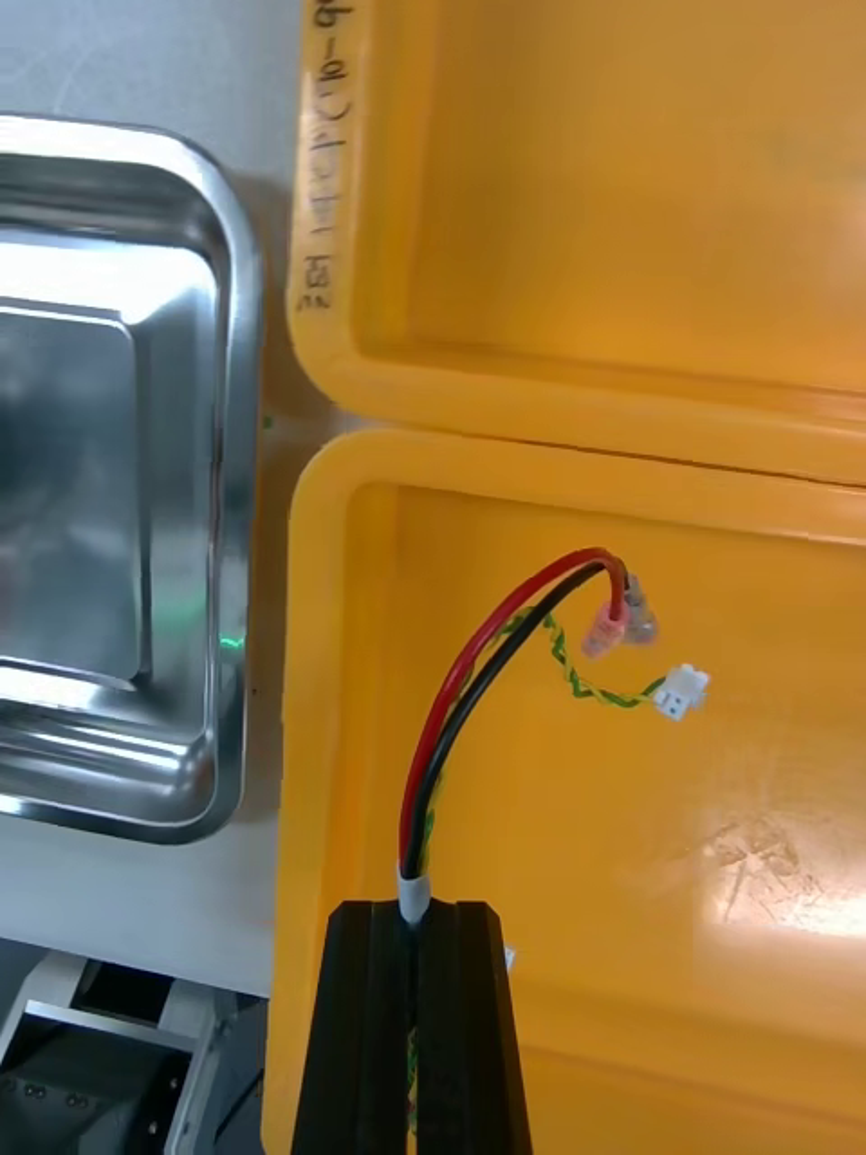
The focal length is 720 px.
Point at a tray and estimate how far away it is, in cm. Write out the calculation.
Position in the image: (109, 450)
Edge pixels: (130, 130), (130, 836)
Apparent size = 836 − 130 = 706 px
Real size ≈ 25.2 cm
Distance = focal length × real size / apparent size = 720 × 25.2 / 706 = 25.7 cm
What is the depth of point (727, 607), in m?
0.254
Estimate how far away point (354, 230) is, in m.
0.173
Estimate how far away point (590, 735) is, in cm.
27.8
